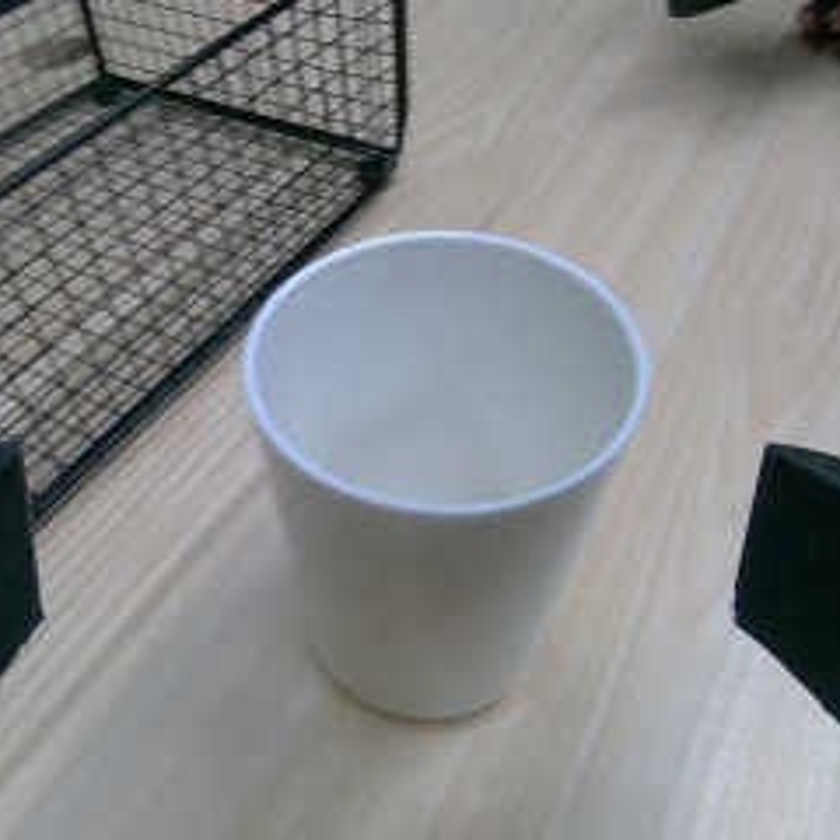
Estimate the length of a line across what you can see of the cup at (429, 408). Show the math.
Real size ≈ 10.9 cm
Edge pixels: (317, 657), (506, 239)
Size in the image = √((506 - 317)² + (657 - 239)²) = 459 px
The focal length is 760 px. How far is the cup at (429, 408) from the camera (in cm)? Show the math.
Distance from the camera = focal length × real size / size in the image = 760 × 10.9 / 459 = 18.0 cm
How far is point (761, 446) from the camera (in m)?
0.244
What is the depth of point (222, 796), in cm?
18.5
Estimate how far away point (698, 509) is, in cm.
23.0
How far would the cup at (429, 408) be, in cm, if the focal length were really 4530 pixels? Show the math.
Distance from the camera = focal length × real size / size in the image = 4530 × 10.9 / 459 = 107.6 cm
